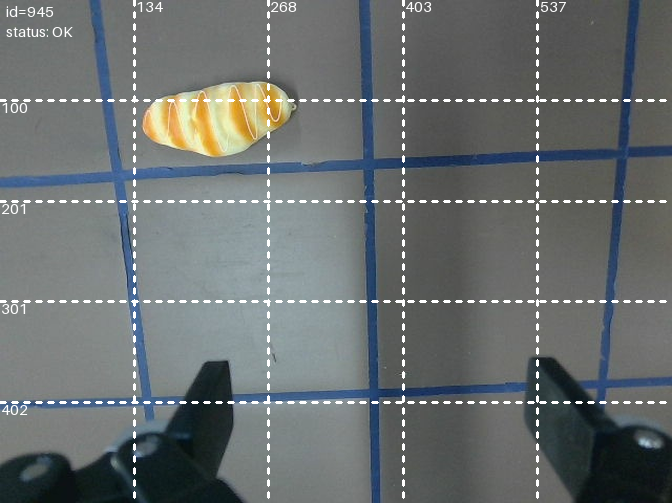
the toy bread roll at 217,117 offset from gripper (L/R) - Left by 12.8 centimeters
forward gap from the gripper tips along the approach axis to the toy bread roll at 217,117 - 28.8 centimeters
